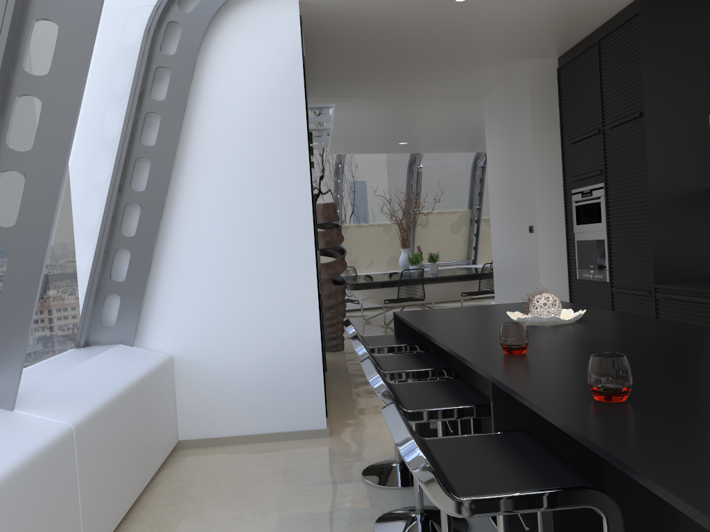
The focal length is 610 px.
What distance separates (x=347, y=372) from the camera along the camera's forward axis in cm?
623

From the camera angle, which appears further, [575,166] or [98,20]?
[575,166]

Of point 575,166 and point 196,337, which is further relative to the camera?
point 575,166

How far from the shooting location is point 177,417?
13.3 feet

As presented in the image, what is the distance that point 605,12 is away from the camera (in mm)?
4633

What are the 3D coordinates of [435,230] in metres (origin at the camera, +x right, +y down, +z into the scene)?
(1.69, -0.75, 12.97)

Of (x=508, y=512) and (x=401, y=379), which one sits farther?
(x=401, y=379)

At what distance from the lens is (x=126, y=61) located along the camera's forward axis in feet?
11.8

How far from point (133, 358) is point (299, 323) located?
1059mm

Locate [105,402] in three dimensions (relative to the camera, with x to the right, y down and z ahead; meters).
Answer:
(-1.13, 0.62, 2.77)

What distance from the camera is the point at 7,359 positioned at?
7.75 feet

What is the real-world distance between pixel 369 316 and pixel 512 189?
5.18 m

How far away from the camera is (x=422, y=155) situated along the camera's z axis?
12.0 m

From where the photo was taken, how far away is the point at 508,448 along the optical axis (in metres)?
1.48

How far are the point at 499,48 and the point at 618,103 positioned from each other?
1182mm

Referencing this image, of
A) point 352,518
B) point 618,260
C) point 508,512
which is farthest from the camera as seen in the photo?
point 618,260

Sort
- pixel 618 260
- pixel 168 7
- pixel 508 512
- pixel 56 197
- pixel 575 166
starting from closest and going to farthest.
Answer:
pixel 508 512, pixel 56 197, pixel 168 7, pixel 618 260, pixel 575 166

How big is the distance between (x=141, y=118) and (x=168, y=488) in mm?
2246

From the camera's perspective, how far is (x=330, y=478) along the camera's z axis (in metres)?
3.37

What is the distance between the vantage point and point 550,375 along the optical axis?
1.73m

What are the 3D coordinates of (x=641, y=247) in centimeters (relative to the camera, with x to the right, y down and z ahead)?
(211, -14, 452)

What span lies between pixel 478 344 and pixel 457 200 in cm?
1096

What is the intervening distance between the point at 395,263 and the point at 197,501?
9.97 m
